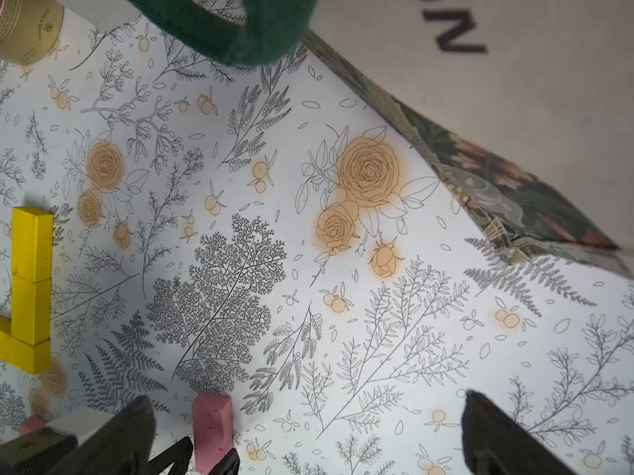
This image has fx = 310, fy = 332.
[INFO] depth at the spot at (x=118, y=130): 25.3 cm
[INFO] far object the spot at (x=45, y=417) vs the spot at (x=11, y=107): the spot at (x=45, y=417)
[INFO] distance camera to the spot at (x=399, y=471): 23.7 cm
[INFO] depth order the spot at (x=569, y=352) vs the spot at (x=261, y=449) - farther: the spot at (x=261, y=449)
